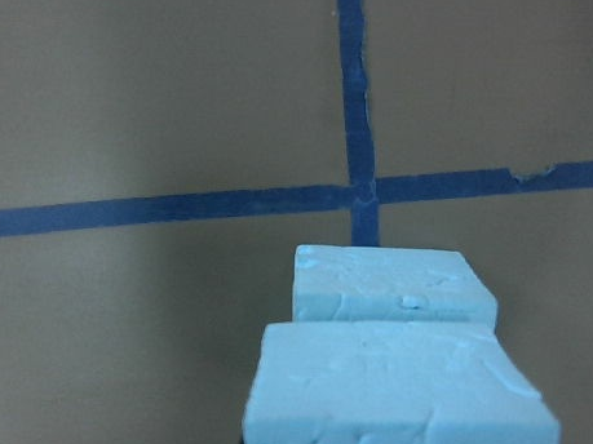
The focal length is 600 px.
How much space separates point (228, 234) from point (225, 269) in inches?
0.53

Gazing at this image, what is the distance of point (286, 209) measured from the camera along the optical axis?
22.0cm

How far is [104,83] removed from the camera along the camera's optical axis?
21.5 centimetres

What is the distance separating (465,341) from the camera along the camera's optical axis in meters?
0.15

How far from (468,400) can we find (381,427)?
0.02 metres

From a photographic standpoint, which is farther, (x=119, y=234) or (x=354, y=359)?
(x=119, y=234)

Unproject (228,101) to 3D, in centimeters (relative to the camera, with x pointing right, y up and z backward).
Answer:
(-2.4, 4.3, -21.3)

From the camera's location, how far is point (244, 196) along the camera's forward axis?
0.721 ft

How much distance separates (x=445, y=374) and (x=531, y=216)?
107 millimetres

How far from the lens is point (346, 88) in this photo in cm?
21.0

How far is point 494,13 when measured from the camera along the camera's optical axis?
0.20 m

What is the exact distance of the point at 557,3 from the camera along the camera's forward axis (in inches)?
7.87

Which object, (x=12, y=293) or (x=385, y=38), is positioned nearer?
(x=385, y=38)

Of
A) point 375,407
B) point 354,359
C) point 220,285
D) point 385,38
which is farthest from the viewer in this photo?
point 220,285

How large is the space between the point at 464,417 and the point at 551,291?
126 millimetres

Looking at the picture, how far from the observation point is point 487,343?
14.5 cm

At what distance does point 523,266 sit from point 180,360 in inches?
5.35

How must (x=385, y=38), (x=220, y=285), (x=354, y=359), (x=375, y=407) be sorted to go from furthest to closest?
(x=220, y=285)
(x=385, y=38)
(x=354, y=359)
(x=375, y=407)

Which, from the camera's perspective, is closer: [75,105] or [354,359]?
[354,359]

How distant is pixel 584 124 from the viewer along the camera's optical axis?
0.21 meters

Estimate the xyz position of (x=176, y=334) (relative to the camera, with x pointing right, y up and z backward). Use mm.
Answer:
(-46, -43, -233)

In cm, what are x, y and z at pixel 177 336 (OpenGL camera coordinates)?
(-4.5, -4.4, -23.3)

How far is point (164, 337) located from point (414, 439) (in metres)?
0.14
